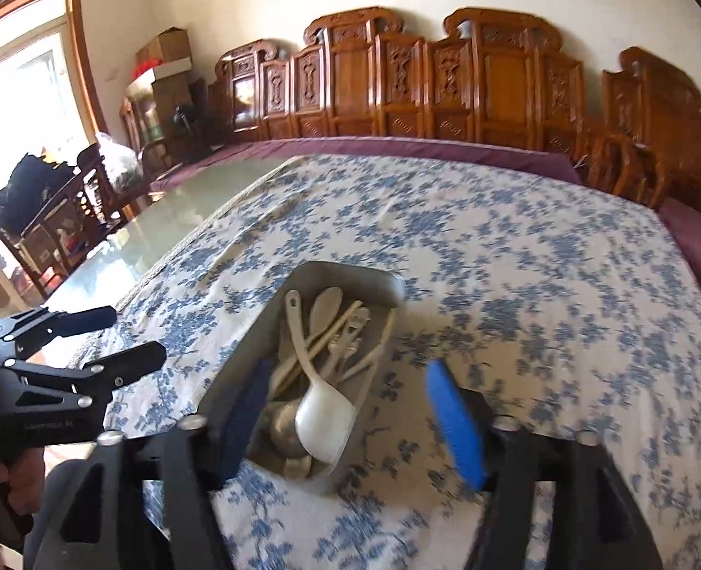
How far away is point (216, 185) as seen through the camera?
0.743 metres

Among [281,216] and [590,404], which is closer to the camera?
[590,404]

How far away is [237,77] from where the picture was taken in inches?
56.20

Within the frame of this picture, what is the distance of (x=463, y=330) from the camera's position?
0.966 feet

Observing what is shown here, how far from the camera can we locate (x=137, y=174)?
142.1 cm

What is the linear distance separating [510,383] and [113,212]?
65.28 inches

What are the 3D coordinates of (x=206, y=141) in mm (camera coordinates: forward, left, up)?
(1656, 948, 948)

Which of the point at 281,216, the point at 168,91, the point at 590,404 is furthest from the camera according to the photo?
the point at 168,91

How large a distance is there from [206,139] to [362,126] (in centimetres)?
113.2

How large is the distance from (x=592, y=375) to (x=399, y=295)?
0.225 meters

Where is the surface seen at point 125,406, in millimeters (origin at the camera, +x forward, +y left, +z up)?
(261, 269, -144)

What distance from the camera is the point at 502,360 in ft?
0.855

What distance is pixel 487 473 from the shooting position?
0.208ft

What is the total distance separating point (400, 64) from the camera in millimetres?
1069

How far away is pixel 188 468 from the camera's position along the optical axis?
0.191 feet

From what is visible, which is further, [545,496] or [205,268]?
[205,268]

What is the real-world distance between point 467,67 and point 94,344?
1488 mm

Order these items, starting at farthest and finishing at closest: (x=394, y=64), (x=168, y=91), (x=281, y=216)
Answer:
(x=168, y=91) > (x=394, y=64) > (x=281, y=216)

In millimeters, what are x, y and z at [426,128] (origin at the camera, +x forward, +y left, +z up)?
(1168, -336, 691)

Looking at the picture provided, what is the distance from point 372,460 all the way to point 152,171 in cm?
187.6

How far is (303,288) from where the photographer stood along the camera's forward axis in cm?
33.4

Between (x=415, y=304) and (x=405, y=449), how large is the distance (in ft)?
0.536

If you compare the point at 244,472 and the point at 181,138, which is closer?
the point at 244,472
